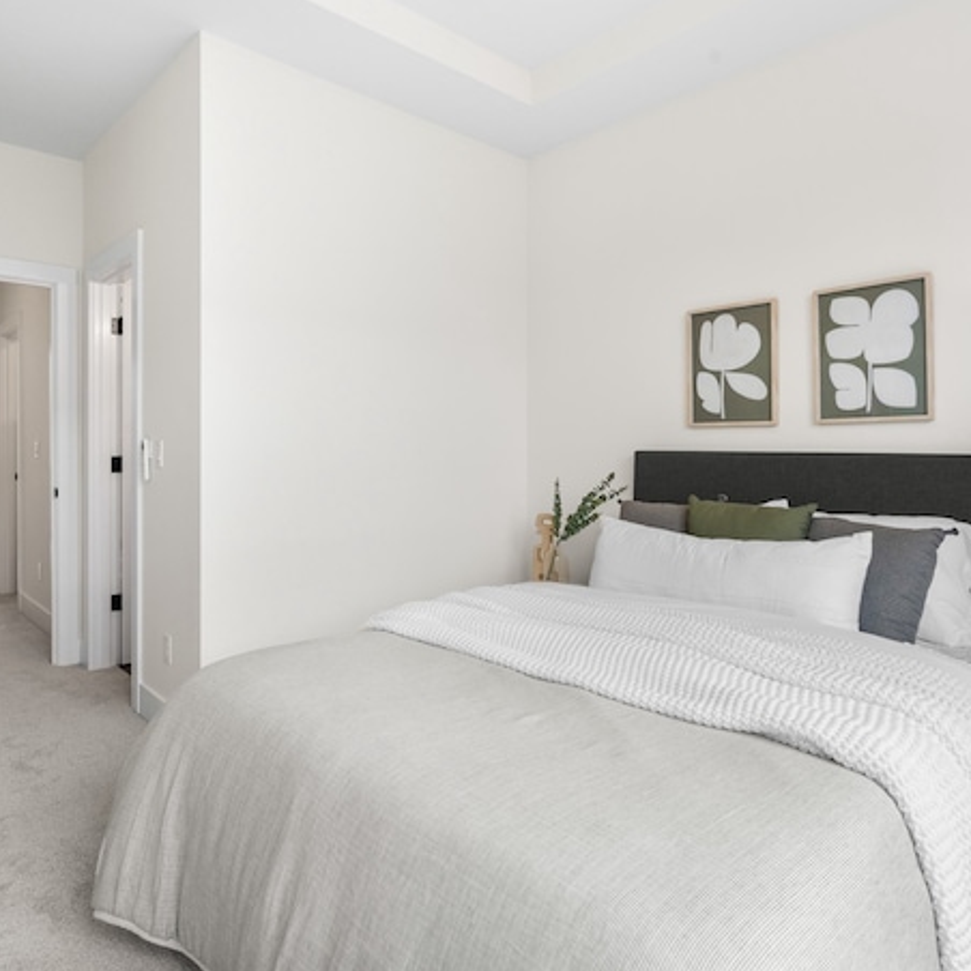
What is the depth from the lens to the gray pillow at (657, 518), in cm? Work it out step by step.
Opposite edges: (619, 513), (687, 518)
Actual span across the line of sight ≈ 26.9 cm
Apparent span = √((687 - 619)² + (518 - 513)²) = 68 px
Focal length ≈ 770 px
Depth = focal length × actual span / apparent span = 770 × 26.9 / 68 = 304.6 cm
